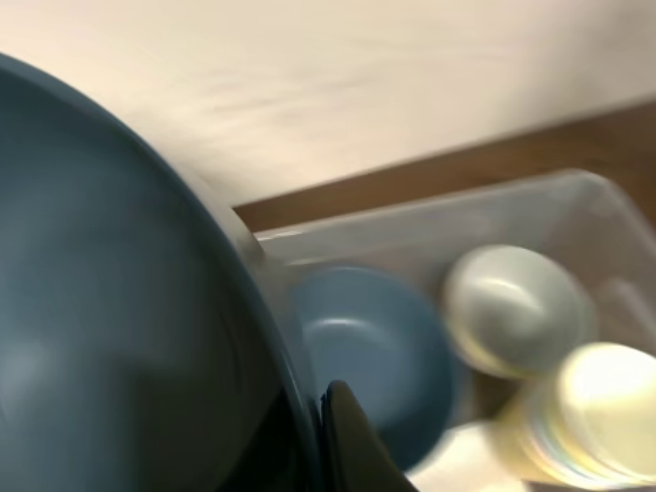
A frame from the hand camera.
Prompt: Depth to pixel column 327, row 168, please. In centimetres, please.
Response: around 52.4 cm

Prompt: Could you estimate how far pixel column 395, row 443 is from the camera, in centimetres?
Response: around 32.1 cm

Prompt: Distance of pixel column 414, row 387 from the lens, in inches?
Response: around 13.7 in

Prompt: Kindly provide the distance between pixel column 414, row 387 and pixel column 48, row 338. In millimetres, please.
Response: around 273 mm

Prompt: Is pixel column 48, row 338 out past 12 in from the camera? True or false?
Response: false

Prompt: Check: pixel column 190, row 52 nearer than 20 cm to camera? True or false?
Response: false

